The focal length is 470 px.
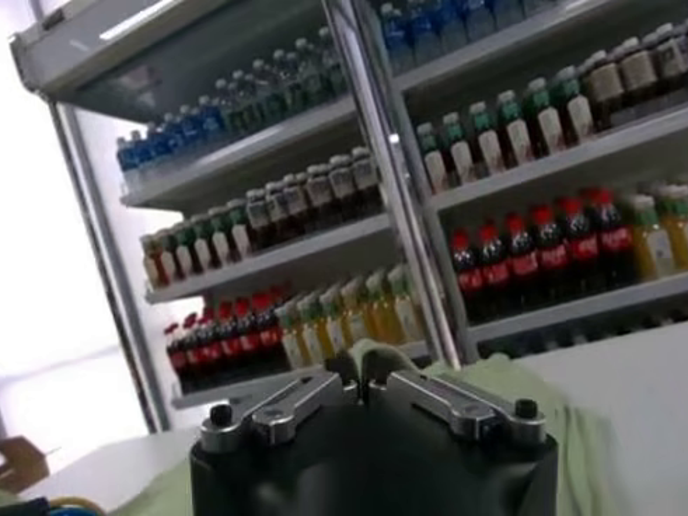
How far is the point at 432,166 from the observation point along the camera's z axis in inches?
48.29

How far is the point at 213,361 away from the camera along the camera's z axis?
146.9 centimetres

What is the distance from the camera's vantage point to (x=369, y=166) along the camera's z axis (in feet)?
4.239

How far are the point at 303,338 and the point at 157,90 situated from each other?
0.999 meters

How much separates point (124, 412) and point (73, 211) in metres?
1.106

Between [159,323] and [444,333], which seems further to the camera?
[159,323]

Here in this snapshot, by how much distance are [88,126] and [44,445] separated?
185.0 centimetres

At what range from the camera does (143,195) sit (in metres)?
1.566

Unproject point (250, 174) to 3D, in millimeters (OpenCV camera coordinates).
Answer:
(-341, -301, 1689)

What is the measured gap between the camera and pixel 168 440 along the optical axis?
829mm

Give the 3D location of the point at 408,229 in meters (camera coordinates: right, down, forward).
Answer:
(0.156, -0.069, 1.129)

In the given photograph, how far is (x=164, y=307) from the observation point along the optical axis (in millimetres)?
2300

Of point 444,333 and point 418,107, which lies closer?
point 444,333

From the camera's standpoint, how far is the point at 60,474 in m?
0.848

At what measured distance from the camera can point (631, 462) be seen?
14.57 inches

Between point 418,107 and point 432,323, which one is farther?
point 418,107

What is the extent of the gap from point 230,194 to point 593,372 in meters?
1.476

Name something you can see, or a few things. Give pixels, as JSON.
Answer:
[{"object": "shirt", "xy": [517, 391]}]
